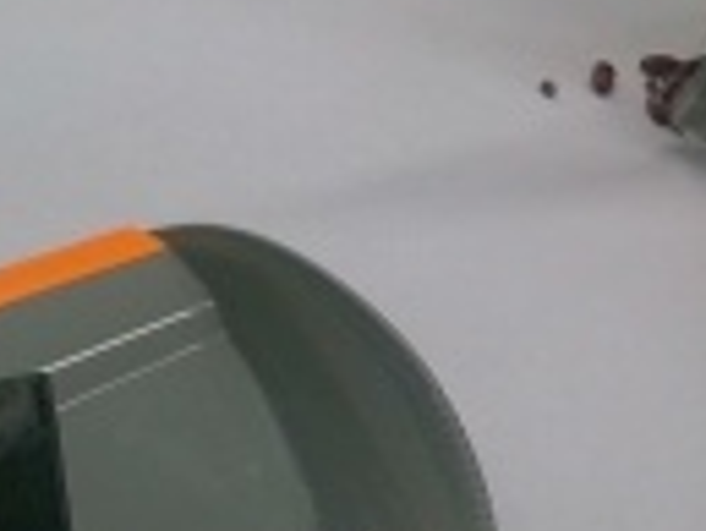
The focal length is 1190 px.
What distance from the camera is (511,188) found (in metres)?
0.313

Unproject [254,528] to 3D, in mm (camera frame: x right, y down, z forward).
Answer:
(-17, 47, 212)

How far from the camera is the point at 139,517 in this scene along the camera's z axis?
211 mm

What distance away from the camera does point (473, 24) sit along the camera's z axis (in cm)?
38.6

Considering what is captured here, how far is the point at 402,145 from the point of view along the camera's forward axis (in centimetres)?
32.1

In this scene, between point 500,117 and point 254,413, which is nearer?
point 254,413

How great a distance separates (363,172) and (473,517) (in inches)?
5.62

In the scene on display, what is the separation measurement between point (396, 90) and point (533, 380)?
0.119m

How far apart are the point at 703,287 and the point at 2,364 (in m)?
0.164

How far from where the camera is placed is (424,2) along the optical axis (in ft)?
1.286

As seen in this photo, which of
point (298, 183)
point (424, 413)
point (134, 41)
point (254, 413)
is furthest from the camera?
point (134, 41)

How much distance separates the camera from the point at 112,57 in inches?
13.10

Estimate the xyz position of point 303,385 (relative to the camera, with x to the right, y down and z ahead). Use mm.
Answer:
(-9, 23, 228)

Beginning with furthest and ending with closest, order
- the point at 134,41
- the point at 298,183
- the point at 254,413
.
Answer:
the point at 134,41 → the point at 298,183 → the point at 254,413

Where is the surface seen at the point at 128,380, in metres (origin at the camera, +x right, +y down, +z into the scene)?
(-0.042, 0.023, 0.235)

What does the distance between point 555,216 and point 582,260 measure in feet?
0.059

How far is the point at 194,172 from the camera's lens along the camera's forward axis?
29.5 centimetres

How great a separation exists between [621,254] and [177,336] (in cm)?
11.6

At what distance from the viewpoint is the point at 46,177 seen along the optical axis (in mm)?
285

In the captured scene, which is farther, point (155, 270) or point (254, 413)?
point (155, 270)

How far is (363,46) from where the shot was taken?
0.362 metres

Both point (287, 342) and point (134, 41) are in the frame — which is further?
point (134, 41)

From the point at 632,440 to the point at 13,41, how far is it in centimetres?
19.4
